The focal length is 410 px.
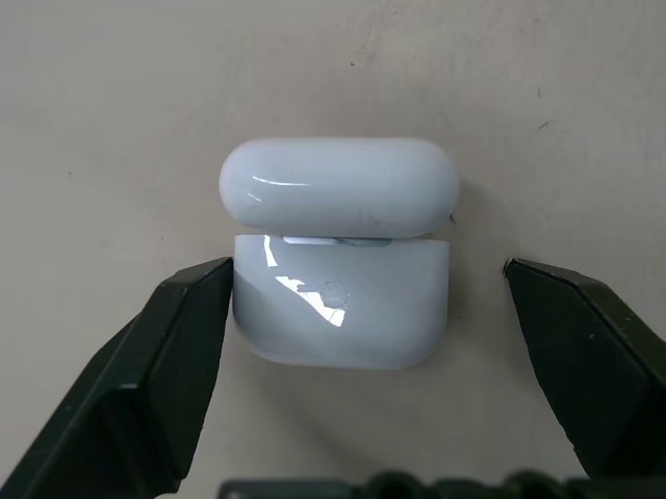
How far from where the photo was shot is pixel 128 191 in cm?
11.5

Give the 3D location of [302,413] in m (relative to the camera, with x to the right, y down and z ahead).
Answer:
(-0.007, 0.039, 0.099)

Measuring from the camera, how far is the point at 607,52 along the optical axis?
0.101 m

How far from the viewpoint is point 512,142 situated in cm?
10.2

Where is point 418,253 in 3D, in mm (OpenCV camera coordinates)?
(18, 0, 85)

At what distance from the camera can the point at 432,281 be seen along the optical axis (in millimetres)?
84

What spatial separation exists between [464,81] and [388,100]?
0.020 meters

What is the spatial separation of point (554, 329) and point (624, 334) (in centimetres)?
1.5

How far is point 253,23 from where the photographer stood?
0.115 meters

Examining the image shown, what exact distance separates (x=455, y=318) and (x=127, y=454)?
73mm

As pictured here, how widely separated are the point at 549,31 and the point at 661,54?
27mm

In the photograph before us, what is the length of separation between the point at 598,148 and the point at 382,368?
0.076 m

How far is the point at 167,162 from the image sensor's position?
0.376ft

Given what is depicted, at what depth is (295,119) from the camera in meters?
0.110

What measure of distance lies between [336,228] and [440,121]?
4.7cm

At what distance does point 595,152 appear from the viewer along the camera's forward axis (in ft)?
0.327

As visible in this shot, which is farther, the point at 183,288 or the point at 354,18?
the point at 354,18

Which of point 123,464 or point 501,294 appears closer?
point 123,464

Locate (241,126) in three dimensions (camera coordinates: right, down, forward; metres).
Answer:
(-0.025, -0.035, 0.112)

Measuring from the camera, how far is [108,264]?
0.114 metres
